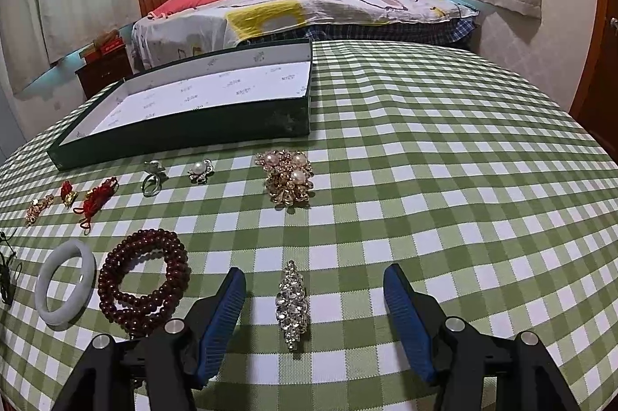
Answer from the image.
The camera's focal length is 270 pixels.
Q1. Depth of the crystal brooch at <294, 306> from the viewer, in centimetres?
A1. 11.6

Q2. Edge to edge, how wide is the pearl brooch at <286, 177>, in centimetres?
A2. 3.2

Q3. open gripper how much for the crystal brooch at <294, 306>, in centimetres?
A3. 1.5

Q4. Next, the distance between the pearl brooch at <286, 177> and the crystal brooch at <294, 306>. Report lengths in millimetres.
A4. 82

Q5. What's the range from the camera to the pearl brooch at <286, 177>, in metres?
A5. 0.168

